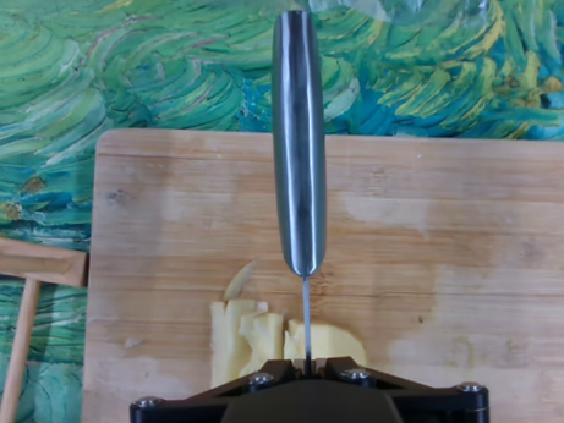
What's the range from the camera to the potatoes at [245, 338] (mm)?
332 mm

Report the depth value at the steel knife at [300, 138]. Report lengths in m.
0.173 m

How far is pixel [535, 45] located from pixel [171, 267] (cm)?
22.5 cm

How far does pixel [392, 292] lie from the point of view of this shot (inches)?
13.2 in

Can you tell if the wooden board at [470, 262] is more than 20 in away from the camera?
no

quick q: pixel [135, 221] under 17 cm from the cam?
no

